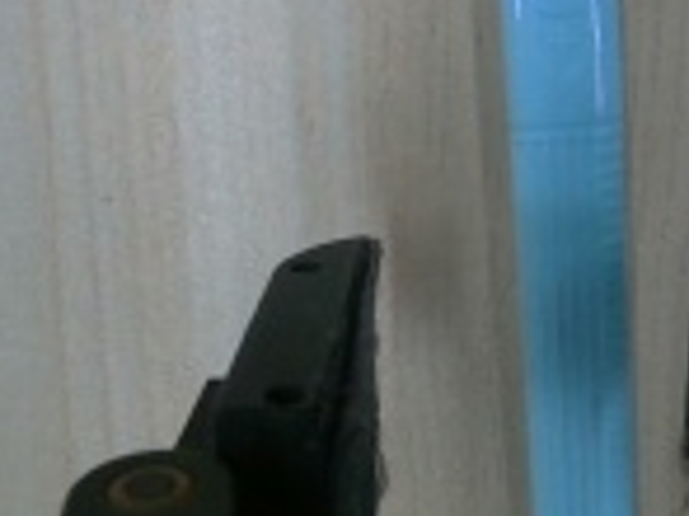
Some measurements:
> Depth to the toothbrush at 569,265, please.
11.7 cm.
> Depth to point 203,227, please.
12.8 cm.
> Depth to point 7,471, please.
14.2 cm.
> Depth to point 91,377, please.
13.6 cm.
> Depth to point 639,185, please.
11.9 cm.
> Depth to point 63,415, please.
13.8 cm.
